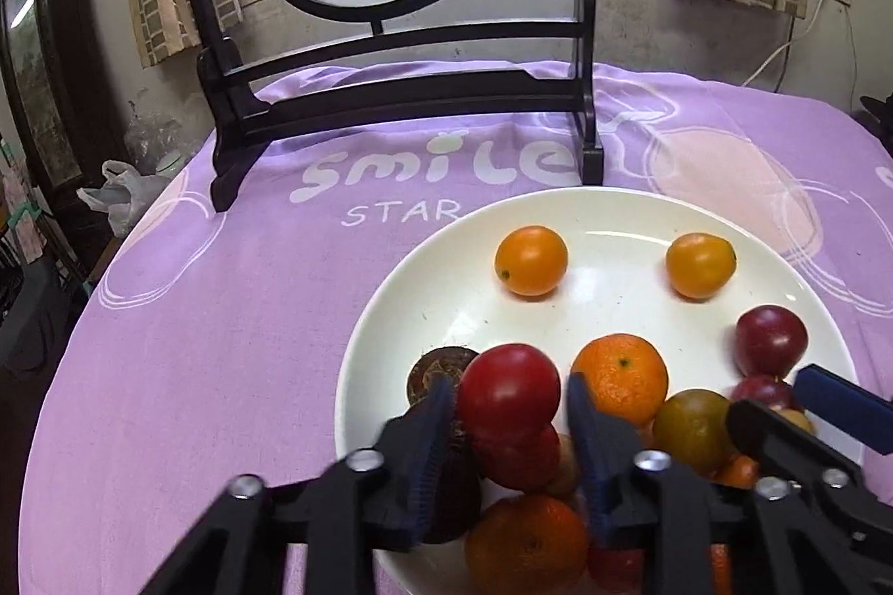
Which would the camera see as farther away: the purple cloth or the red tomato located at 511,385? the purple cloth
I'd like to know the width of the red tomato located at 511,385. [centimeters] 2.9 cm
